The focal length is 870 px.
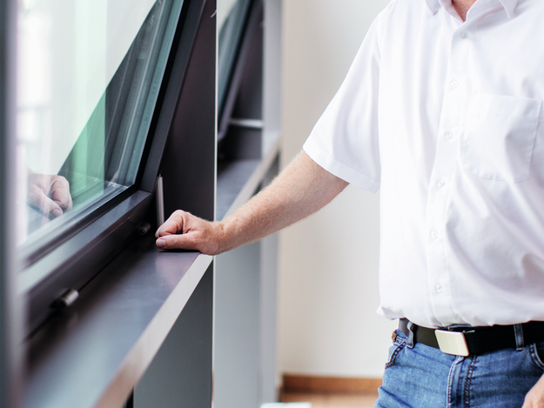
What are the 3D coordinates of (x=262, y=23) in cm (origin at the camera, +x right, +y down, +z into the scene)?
(-4, -78, 372)

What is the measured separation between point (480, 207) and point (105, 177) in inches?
29.0

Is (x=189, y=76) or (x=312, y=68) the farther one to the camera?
(x=312, y=68)

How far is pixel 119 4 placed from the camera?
5.32 ft

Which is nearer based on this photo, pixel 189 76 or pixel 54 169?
pixel 54 169

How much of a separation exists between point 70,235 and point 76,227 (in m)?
0.03

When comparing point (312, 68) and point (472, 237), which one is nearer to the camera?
point (472, 237)

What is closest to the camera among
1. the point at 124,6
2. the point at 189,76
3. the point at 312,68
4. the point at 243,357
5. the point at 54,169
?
the point at 54,169

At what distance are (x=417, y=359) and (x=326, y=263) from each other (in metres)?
2.70

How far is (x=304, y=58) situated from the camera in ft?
14.1

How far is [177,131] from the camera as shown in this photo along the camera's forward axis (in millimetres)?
1979

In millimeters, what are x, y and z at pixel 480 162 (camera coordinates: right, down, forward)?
(378, -78, 1636)

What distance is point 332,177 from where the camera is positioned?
77.1 inches

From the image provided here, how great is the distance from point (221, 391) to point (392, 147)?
185cm

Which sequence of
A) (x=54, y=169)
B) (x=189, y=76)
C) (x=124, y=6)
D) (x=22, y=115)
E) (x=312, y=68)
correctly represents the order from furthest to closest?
(x=312, y=68)
(x=189, y=76)
(x=124, y=6)
(x=54, y=169)
(x=22, y=115)

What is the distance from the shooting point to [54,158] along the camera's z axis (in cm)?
139

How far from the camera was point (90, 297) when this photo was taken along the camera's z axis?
1.39 m

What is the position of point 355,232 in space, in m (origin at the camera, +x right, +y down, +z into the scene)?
(0.41, 0.14, 4.38)

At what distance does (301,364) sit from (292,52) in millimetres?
1574

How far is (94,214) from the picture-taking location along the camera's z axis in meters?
1.60

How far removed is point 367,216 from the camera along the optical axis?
4376 millimetres

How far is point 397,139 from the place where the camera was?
5.82 feet

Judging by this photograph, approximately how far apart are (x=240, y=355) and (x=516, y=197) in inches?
75.3
